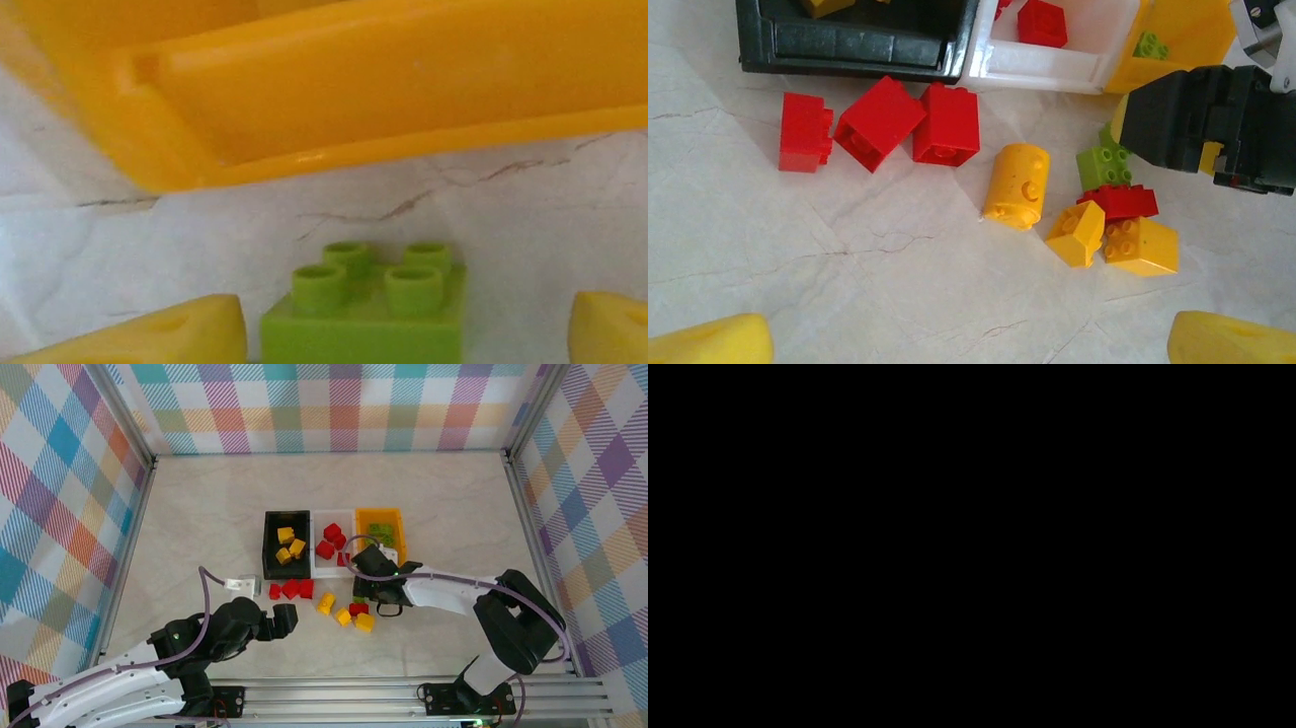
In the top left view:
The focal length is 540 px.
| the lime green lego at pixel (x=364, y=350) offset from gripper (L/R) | Left: 0.006 meters. |
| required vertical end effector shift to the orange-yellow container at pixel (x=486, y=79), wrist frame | Up: 0.047 meters. |
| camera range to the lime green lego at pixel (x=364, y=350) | 0.081 meters. |
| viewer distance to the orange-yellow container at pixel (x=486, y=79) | 0.067 meters. |
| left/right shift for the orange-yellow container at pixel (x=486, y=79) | Right: 0.010 meters. |
